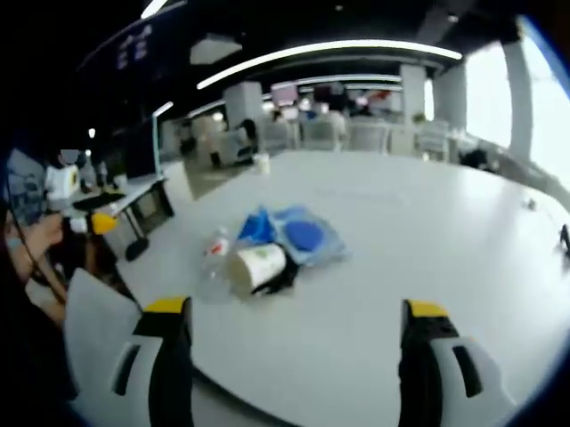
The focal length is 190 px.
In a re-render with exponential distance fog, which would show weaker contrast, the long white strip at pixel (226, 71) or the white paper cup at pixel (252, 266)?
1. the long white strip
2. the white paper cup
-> 1.
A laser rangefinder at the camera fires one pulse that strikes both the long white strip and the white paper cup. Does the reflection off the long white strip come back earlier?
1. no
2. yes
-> 1.
